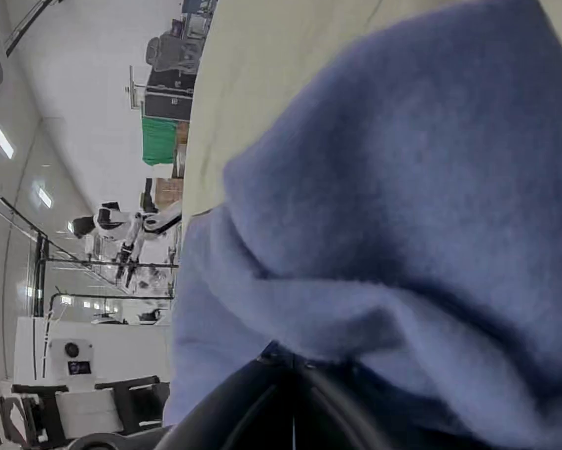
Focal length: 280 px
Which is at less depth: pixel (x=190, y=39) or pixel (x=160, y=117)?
Pixel (x=190, y=39)
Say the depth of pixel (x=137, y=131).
8.29 m
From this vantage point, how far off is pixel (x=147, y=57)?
3.06 m
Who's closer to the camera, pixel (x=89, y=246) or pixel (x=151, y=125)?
Pixel (x=151, y=125)
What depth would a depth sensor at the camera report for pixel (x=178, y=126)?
7.33 m
